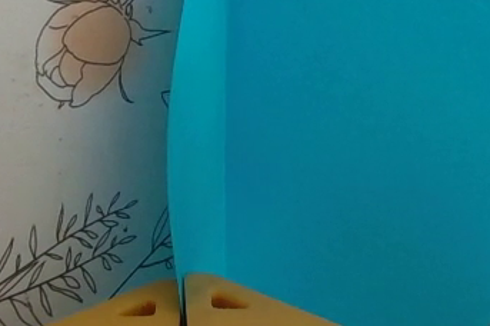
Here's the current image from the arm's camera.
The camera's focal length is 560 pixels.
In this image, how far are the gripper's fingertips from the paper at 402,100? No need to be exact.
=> 2 inches
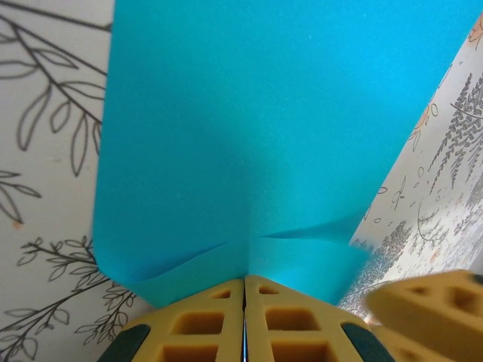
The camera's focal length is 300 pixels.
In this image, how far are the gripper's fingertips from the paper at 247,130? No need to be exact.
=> 2 inches
